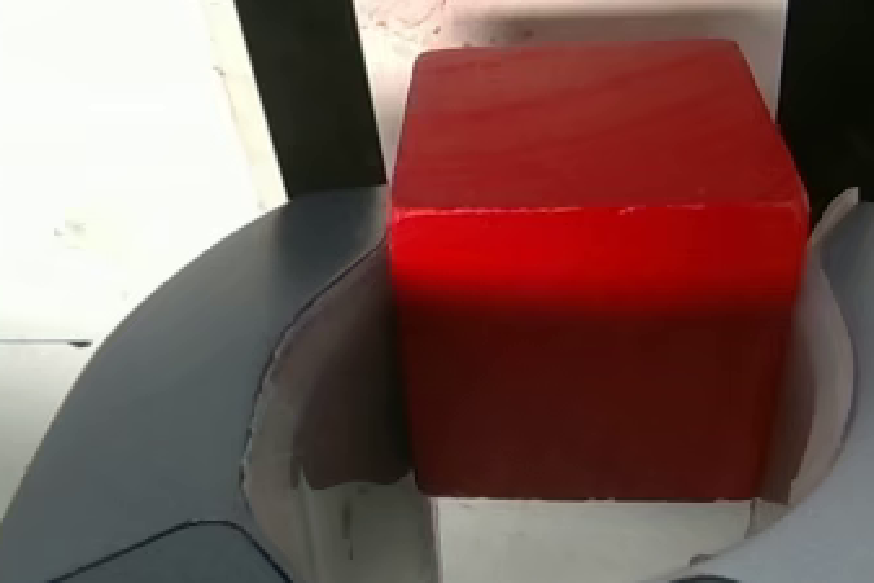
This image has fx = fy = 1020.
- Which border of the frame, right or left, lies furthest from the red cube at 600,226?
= left
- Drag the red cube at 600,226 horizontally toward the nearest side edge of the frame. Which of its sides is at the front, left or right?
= right
